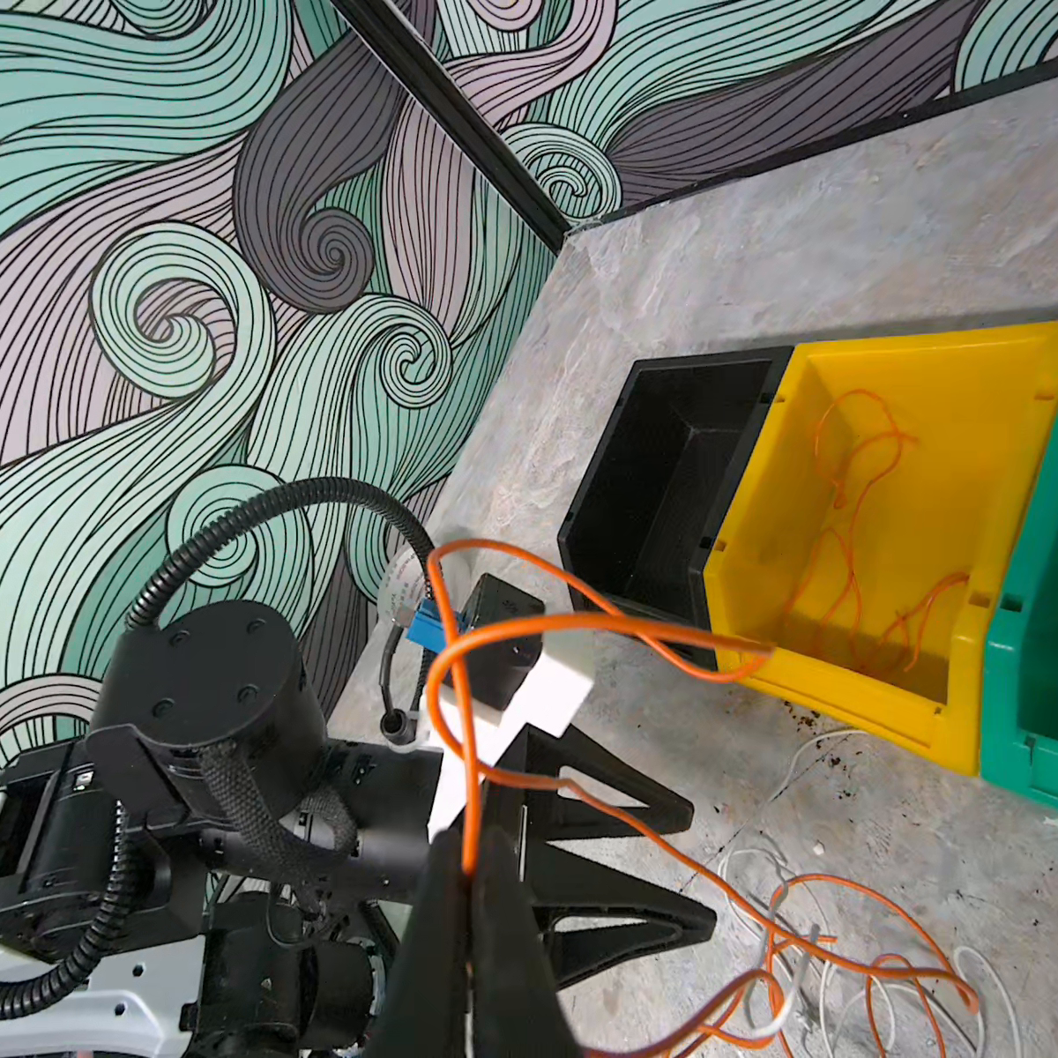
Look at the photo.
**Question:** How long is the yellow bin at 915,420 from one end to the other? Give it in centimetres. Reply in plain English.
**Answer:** 18.1 cm, roughly.

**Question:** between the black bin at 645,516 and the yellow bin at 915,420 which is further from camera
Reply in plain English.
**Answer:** It's the black bin.

